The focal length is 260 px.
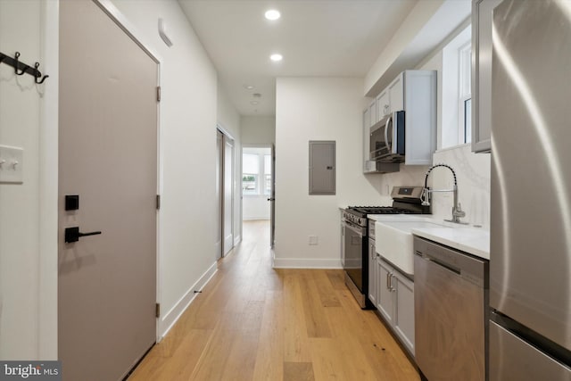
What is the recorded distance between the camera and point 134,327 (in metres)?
1.67

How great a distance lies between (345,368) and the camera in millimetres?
1714

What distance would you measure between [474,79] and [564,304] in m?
1.22

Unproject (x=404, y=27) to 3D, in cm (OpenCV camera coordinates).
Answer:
(117, -161, 260)

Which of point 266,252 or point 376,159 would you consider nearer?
point 376,159

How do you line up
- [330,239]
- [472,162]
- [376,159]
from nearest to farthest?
[472,162] < [376,159] < [330,239]

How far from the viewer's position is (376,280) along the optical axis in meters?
2.37

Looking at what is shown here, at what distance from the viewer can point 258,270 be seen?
380cm

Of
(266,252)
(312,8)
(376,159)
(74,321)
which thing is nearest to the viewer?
(74,321)

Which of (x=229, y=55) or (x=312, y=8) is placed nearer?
(x=312, y=8)

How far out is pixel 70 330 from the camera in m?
1.17

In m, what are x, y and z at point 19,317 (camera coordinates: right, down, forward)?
(-0.97, 0.46, 0.97)

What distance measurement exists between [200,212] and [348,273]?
1.88 metres

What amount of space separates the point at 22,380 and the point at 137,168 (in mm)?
1126

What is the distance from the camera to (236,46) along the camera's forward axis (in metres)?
3.10

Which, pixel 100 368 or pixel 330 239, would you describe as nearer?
pixel 100 368

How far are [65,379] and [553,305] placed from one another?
1815 mm

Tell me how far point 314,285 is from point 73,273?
254cm

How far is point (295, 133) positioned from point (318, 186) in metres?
0.87

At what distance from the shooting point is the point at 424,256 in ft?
4.81

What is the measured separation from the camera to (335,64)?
140 inches

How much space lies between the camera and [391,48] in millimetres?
2941

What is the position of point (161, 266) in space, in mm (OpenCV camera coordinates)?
(-950, 579, 2014)
